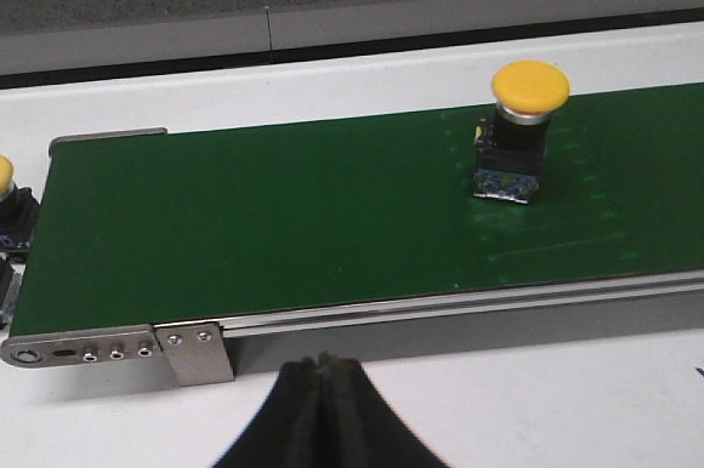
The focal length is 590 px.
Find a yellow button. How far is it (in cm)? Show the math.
Position in the image: (532, 87)
Endpoints: (492, 87), (568, 87)
Apparent span = 568 − 492 = 76 px
True span ≈ 3.8 cm
Depth = focal length × true span ÷ apparent span = 590 × 3.8 ÷ 76 = 29.5 cm
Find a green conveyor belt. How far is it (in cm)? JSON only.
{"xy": [203, 224], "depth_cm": 35.4}
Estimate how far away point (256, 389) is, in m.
0.365
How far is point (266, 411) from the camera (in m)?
0.097
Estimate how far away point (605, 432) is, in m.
0.342
